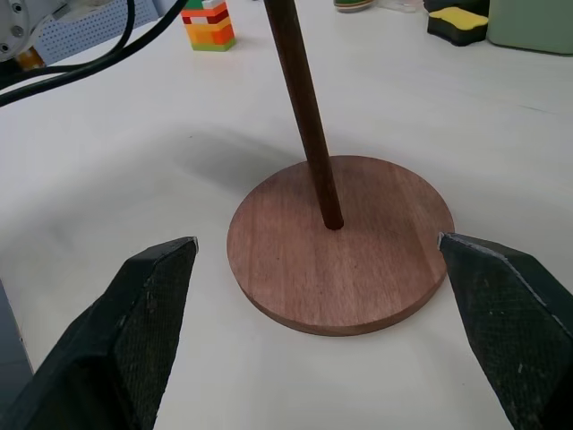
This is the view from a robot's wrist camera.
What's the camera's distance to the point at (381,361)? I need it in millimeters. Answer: 173 mm.
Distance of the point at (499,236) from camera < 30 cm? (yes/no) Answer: Yes.
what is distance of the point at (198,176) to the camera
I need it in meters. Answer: 0.306 m.
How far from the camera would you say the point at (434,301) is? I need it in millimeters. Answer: 191 mm.
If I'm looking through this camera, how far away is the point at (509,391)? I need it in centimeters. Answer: 7.0 cm.
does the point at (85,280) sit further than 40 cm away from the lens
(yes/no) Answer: No.
